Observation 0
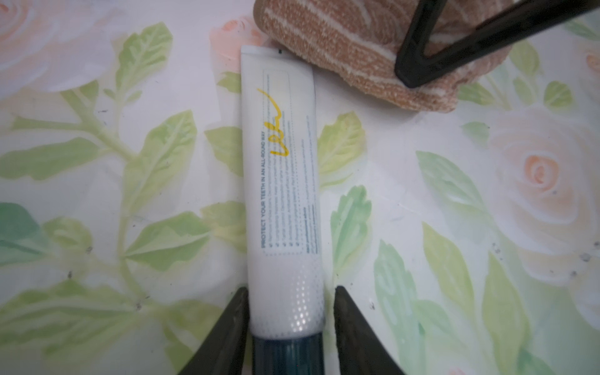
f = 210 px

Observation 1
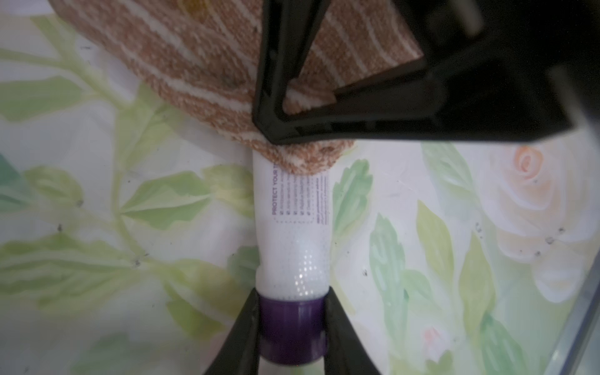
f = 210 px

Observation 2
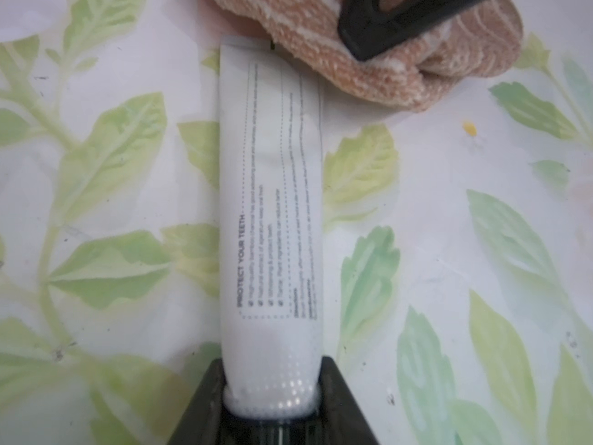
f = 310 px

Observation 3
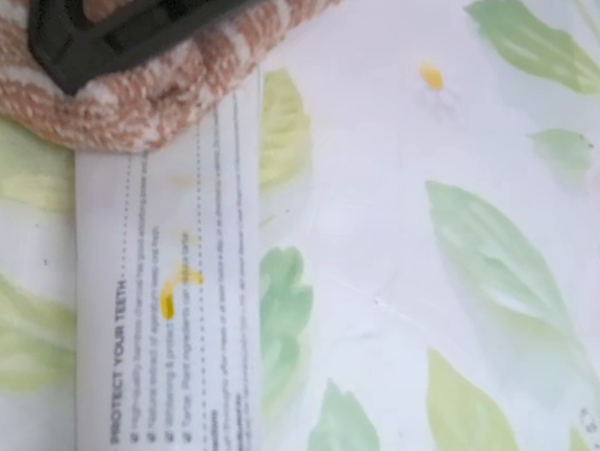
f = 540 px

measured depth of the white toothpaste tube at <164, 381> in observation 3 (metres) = 0.092
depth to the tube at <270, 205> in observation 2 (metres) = 0.107
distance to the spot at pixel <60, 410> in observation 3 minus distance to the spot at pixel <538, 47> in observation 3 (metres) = -0.104
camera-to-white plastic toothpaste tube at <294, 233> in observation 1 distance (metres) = 0.088
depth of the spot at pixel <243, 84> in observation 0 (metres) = 0.121
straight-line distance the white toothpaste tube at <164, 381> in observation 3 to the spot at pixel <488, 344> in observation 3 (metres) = 0.088
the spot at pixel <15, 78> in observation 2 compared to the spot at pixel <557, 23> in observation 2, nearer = spot at pixel <15, 78> in observation 2
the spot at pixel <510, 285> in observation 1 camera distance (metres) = 0.129
